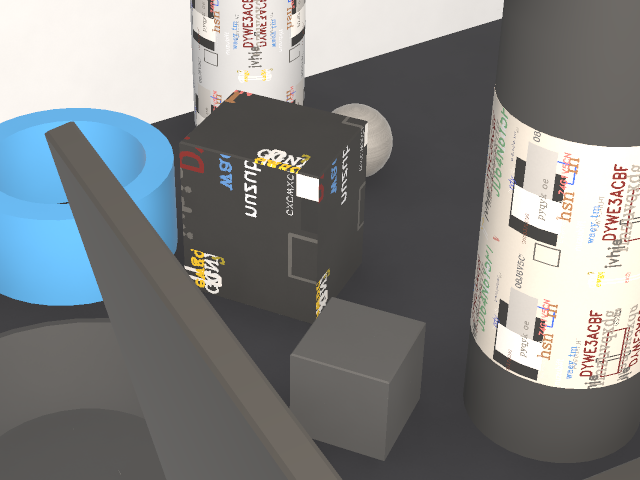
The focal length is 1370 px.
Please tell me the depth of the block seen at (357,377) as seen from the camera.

It's roughly 539 mm from the lens.

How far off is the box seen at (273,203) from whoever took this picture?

603 mm or so.

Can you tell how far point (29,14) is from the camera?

That's 811 mm.

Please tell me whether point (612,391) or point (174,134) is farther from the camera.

Point (174,134) is more distant.

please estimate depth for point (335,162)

Its depth is about 599 mm.

